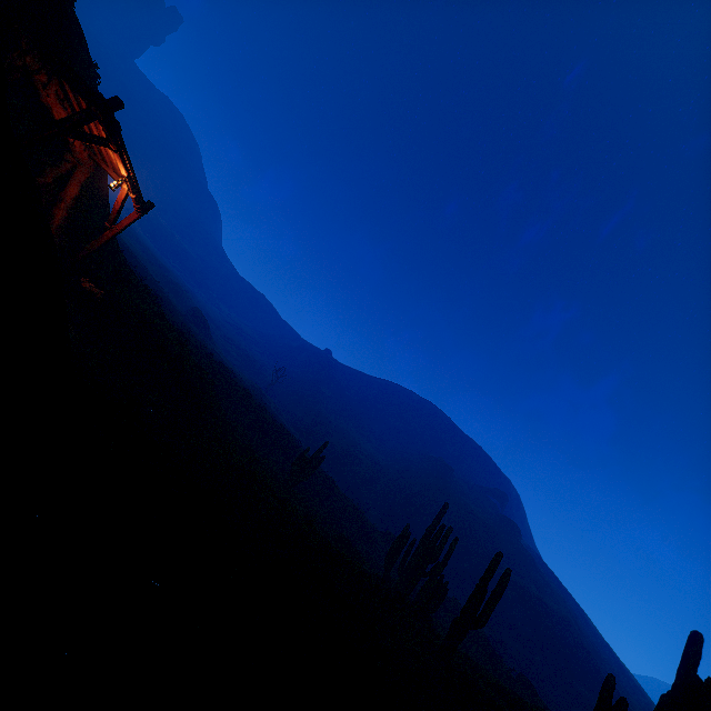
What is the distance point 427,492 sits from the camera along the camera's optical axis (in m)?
57.8

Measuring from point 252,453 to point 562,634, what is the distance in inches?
1776

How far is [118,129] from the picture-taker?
9414mm

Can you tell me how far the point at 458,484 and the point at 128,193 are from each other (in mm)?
67713

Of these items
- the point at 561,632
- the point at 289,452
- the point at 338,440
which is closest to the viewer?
the point at 289,452

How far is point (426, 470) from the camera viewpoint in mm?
65688

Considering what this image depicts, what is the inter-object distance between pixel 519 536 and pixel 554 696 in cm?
2943

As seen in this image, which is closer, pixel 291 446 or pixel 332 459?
pixel 291 446

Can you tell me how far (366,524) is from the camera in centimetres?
3362

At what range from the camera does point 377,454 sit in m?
68.4

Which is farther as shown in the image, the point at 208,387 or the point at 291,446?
the point at 291,446

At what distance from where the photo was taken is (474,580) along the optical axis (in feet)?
144

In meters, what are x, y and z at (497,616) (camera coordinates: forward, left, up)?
(39.97, -15.93, -29.29)

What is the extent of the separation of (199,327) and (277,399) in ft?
64.9

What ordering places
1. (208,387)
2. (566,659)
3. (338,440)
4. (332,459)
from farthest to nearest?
(338,440) → (332,459) → (566,659) → (208,387)

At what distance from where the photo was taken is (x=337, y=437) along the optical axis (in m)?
62.7

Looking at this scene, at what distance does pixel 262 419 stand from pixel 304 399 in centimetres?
3982

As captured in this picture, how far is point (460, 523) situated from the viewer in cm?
5309

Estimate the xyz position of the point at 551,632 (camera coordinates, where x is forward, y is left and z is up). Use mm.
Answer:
(39906, -22011, -31114)

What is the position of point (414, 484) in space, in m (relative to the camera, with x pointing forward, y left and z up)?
(59.53, -9.95, -21.67)

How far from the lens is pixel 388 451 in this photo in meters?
74.0

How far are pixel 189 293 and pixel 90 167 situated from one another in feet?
220
